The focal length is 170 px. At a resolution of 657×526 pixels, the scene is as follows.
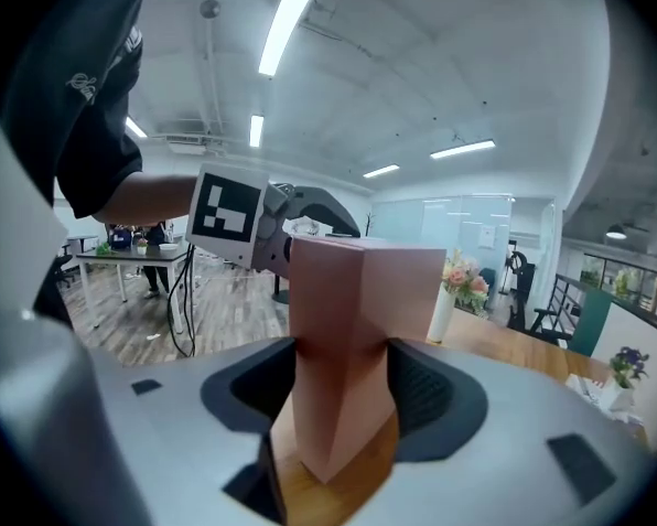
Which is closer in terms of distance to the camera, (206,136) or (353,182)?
(206,136)

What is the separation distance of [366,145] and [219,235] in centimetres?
503.7

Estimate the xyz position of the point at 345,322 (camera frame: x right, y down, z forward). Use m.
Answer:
(0.007, 0.026, 0.071)

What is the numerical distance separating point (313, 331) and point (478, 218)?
14.064ft

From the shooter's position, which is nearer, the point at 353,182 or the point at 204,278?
the point at 204,278

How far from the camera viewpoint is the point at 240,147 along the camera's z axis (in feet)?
11.90

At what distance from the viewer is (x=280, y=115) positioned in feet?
9.86

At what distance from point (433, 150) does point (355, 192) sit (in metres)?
2.86

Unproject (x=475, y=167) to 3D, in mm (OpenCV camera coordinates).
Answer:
(3428, -2250, 2691)

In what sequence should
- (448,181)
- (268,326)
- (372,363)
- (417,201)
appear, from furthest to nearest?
(417,201), (448,181), (268,326), (372,363)

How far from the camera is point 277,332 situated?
1742 mm

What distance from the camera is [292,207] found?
194 millimetres

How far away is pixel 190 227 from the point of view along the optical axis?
12.9 cm

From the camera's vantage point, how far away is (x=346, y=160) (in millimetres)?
4867

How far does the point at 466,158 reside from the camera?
273.2 cm

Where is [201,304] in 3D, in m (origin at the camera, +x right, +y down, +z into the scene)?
(-1.749, 0.582, 1.972)

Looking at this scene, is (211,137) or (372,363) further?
(211,137)

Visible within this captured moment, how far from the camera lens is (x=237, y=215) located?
145 millimetres

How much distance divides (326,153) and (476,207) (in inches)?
173.18

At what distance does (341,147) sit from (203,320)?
200.73 inches

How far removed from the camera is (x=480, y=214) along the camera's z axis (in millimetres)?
2679

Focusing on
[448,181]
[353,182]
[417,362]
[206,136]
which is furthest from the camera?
[353,182]

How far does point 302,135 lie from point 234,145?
6.059ft
